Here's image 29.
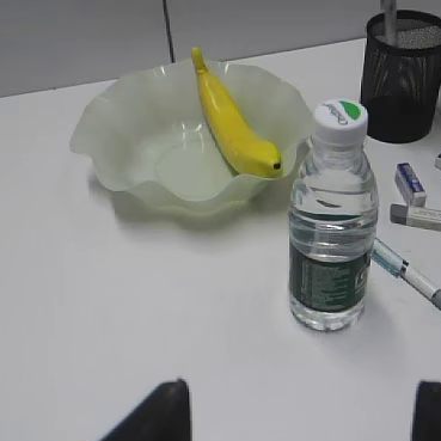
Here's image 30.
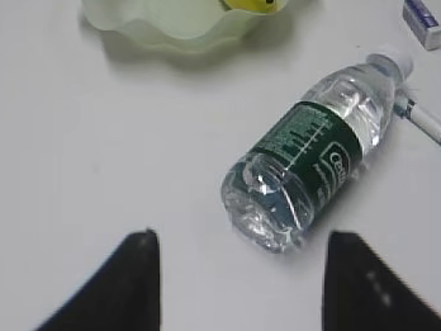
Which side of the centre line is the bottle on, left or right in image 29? right
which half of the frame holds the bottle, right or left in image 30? right
